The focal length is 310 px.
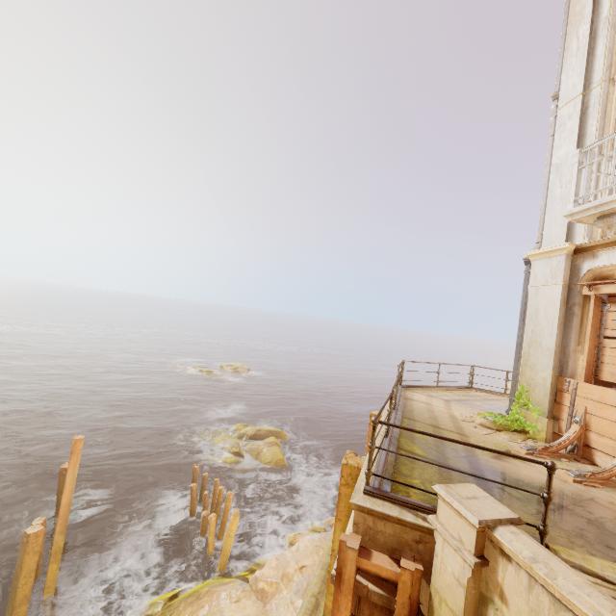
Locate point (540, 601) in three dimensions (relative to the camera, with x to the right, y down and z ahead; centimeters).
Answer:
(180, 227, 239)

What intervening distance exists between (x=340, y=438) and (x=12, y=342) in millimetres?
57896

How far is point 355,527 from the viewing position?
157 inches

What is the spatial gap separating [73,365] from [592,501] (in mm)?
52616

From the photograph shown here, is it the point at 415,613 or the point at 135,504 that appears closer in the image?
the point at 415,613

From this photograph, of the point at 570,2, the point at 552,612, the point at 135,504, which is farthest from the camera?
the point at 135,504

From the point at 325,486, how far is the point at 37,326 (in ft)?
270

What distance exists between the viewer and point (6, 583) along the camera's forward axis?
11.3 meters

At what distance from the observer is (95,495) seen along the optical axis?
16.7m

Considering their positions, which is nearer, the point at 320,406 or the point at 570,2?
the point at 570,2

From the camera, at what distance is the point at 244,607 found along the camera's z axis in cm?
955

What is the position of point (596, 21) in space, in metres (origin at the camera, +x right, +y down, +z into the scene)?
(7.12, -7.07, 7.61)

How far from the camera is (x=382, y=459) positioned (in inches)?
199

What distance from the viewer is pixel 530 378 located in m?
7.88

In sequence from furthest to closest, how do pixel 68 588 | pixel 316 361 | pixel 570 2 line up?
pixel 316 361 > pixel 68 588 > pixel 570 2

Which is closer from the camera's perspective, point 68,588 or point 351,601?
point 351,601

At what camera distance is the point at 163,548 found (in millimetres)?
13758

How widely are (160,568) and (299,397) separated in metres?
28.3

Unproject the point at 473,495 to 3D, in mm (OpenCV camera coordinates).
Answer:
(1750, 1985, 3266)

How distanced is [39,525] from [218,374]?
114 feet

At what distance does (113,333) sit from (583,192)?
3504 inches

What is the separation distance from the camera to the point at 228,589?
10453mm

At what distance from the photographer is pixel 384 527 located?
3879 millimetres
